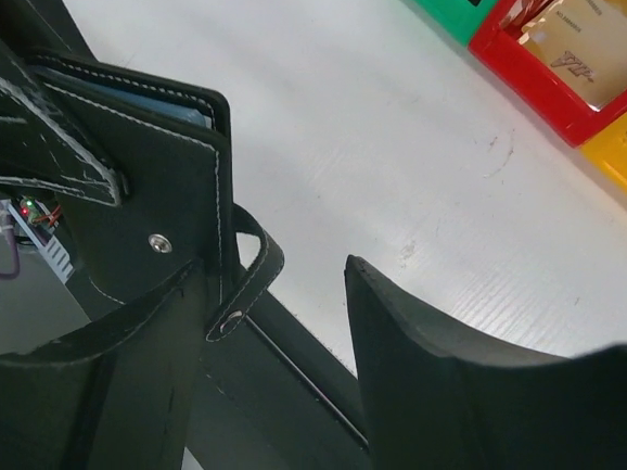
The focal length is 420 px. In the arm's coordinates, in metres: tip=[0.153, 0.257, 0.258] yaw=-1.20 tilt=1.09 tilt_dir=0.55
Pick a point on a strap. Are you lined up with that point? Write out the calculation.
Strap: pixel (269, 263)
Spot straight below the gripper: (277, 264)
Offset right in the image: about -0.003 m
Offset up in the image: about 0.001 m
Image right, in the arm's axes = (cos(yaw), sin(yaw)) = (cos(-1.20), sin(-1.20)) = (0.362, -0.932)
Image up, in the arm's axes = (-sin(yaw), cos(yaw)) = (0.932, 0.362)
Move = offset right * image right + offset up * image up = -0.003 * (0.362, -0.932) + 0.001 * (0.932, 0.362) = (0.000, 0.003) m
Target = tip + move = (0.153, 0.257) + (0.000, 0.003) = (0.153, 0.260) m
Distance to move = sqrt(0.000^2 + 0.003^2) = 0.003 m
Lined up (within 0.02 m)? 0.003 < 0.02, so yes
